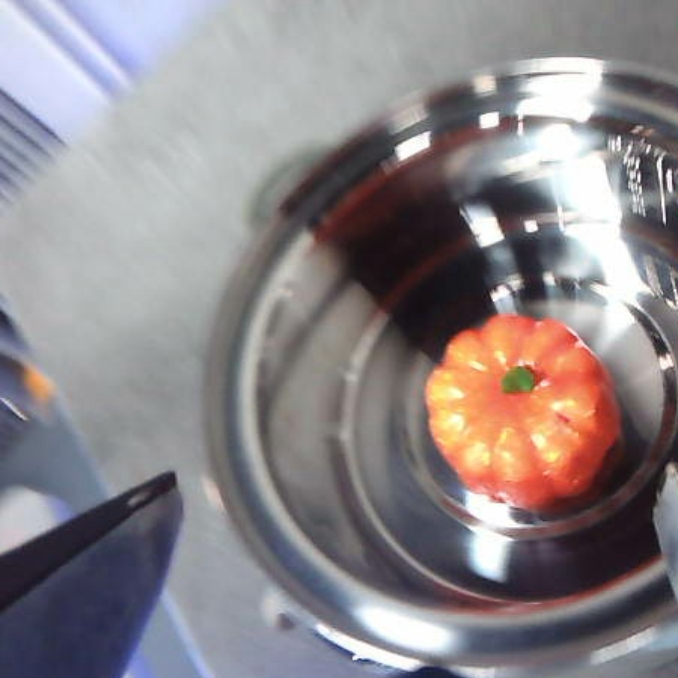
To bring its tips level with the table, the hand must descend 223 mm.
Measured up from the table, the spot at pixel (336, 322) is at 98 mm.
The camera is 346 mm above the table.
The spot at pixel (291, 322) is 123 mm above the table.
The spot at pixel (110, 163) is 0 mm above the table.
